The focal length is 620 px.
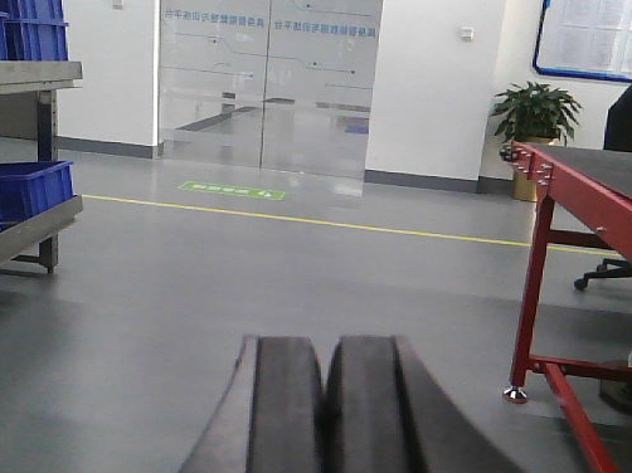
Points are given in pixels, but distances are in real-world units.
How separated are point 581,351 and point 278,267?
1338 mm

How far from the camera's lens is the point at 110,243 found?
3.08m

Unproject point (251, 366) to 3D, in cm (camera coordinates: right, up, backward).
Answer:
(-1.1, -2.2, -10.4)

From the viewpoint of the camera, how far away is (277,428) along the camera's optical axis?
0.09 metres

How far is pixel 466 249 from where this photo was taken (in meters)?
3.46

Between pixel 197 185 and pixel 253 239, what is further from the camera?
pixel 197 185

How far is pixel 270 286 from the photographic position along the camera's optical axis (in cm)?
268.4

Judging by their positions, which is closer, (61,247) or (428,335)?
(428,335)

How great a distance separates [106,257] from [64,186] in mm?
555

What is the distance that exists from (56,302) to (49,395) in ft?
2.17

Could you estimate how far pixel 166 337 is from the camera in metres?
2.15

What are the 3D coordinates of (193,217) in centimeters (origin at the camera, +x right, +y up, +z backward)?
(-71.4, 11.3, -364.4)

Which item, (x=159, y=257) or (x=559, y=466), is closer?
(x=559, y=466)

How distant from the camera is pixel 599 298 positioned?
2.88 meters

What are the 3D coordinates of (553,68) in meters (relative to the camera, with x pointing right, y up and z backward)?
(1.909, 1.354, -4.959)

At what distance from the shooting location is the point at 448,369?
209.9 centimetres

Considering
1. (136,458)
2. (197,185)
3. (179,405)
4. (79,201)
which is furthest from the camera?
(197,185)

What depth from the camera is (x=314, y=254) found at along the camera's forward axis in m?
3.15

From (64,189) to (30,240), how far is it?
1.083 feet

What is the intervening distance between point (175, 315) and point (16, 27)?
3.635ft

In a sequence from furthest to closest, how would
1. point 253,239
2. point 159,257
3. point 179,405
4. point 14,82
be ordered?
point 253,239, point 159,257, point 14,82, point 179,405

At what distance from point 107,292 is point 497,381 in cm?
149.8

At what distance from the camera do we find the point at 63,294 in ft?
7.98
